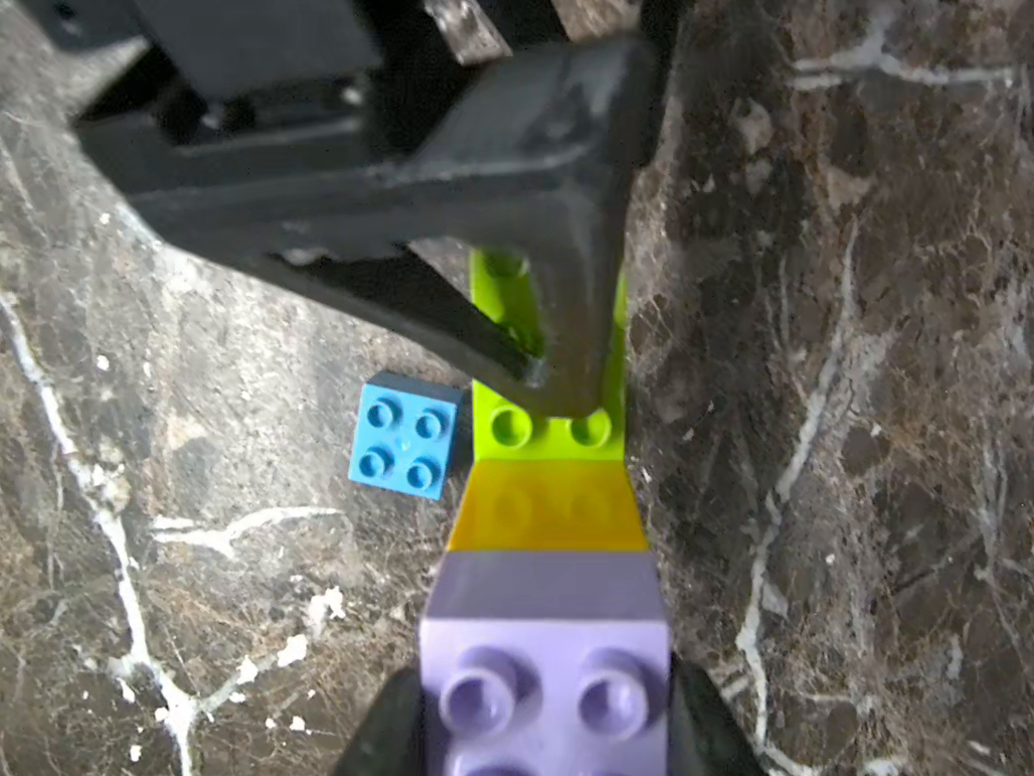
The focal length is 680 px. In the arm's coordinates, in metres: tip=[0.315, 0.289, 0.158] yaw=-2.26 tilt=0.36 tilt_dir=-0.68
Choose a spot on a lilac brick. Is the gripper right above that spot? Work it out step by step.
Lilac brick: pixel (540, 634)
Spot straight below the gripper: (539, 700)
Offset right in the image ≈ 0.000 m
Offset up in the image ≈ 0.014 m
Image right, in the arm's axes = (cos(yaw), sin(yaw)) = (cos(-2.26), sin(-2.26)) = (-0.636, -0.772)
Image up, in the arm's axes = (-sin(yaw), cos(yaw)) = (0.772, -0.636)
Move = offset right × image right + offset up × image up = 0.000 × (-0.636, -0.772) + 0.014 × (0.772, -0.636) = (0.011, -0.009) m
Goal = tip + move = (0.315, 0.289) + (0.011, -0.009) = (0.326, 0.280) m
Distance to move = √(0.011² + (-0.009)²) = 0.014 m
Lined up (within 0.02 m)? 0.014 < 0.02, so yes
